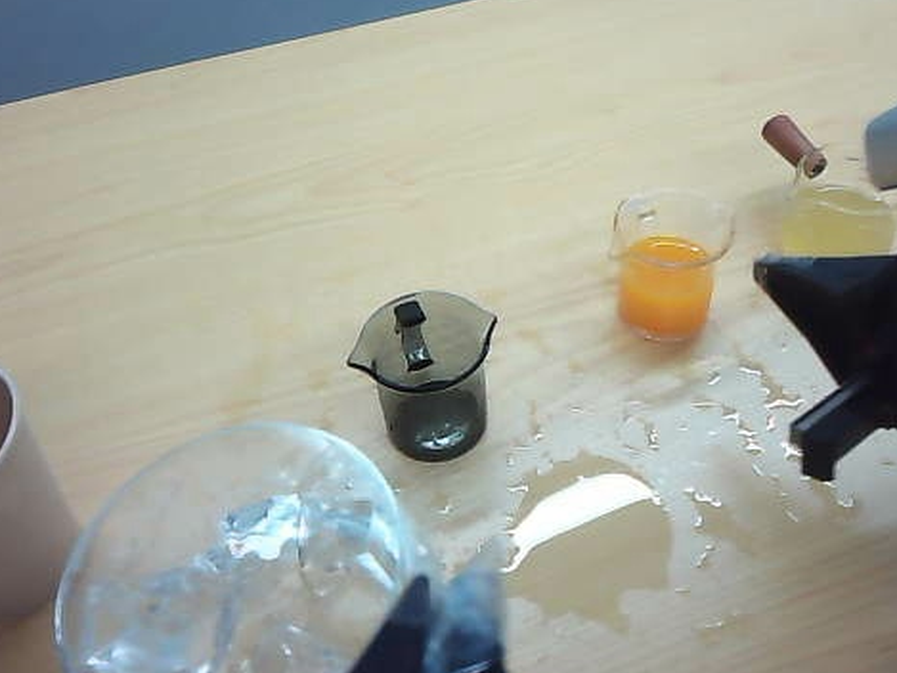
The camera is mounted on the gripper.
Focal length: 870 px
What depth would a depth sensor at the camera report for the juice at (666, 282)?
A. 43.8 centimeters
B. 61.7 centimeters
Answer: A
the juice at (666, 282), width
A. 4.8 centimeters
B. 22.2 centimeters
C. 10.3 centimeters
Answer: A
